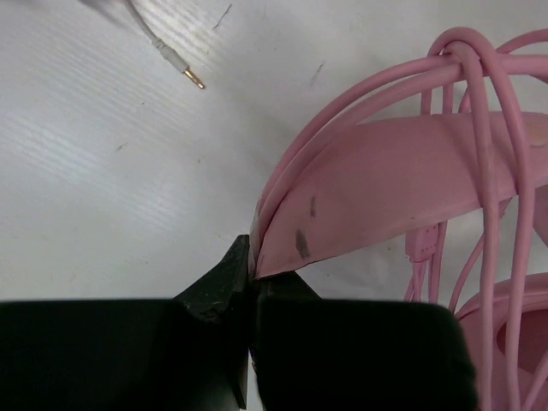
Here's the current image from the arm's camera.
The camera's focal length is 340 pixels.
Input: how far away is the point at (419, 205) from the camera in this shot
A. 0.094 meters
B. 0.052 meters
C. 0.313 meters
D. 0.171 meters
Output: A. 0.094 meters
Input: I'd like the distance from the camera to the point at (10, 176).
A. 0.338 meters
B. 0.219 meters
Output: B. 0.219 meters
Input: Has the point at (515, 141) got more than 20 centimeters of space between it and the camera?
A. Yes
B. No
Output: B. No
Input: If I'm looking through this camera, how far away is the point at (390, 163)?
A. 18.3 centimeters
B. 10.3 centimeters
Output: B. 10.3 centimeters
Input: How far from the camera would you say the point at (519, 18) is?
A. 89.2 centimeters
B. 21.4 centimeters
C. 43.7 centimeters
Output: B. 21.4 centimeters
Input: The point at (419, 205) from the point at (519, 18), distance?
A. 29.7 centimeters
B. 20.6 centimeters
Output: B. 20.6 centimeters
